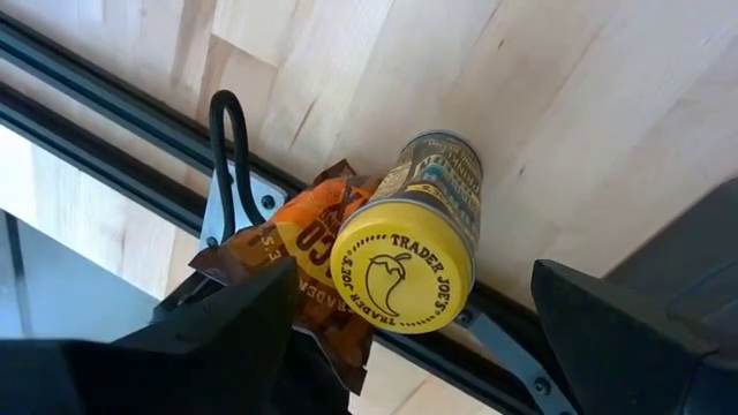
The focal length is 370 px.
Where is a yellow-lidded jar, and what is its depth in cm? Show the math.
Pixel: (407, 268)
Opposite edges: (370, 200), (475, 271)
Size in pixels = √((475 − 370)² + (271 − 200)²) = 127 px
Physical size ≈ 4.3 cm
Depth = focal length × physical size ÷ size in pixels = 370 × 4.3 ÷ 127 = 12.5 cm
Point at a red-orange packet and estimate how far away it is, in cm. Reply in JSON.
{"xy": [308, 235], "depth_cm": 16.4}
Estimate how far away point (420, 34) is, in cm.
19.1
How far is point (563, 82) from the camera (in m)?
0.183
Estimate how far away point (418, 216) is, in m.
0.122
